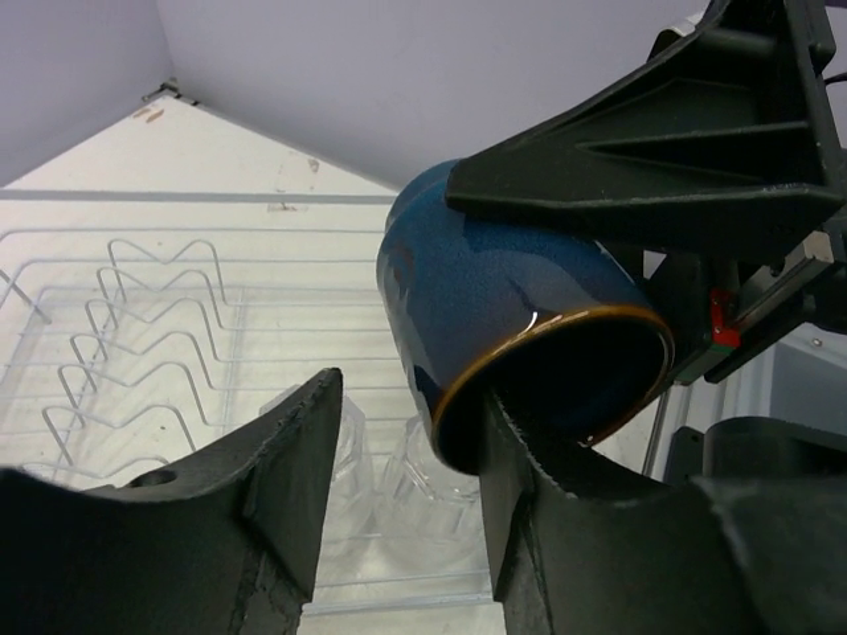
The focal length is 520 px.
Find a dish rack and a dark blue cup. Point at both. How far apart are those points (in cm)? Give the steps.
Dish rack: pixel (156, 324), depth ≈ 46.2 cm
Dark blue cup: pixel (527, 311), depth ≈ 10.7 cm
Difference in the image plane ≈ 26.8 cm
Depth difference = 46.2 - 10.7 = 35.5 cm
Distance = sqrt(difference in the image plane^2 + depth difference^2) = sqrt(26.8^2 + 35.5^2) = 44.5 cm
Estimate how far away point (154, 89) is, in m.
0.691
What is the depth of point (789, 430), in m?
0.288
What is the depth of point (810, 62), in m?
0.120
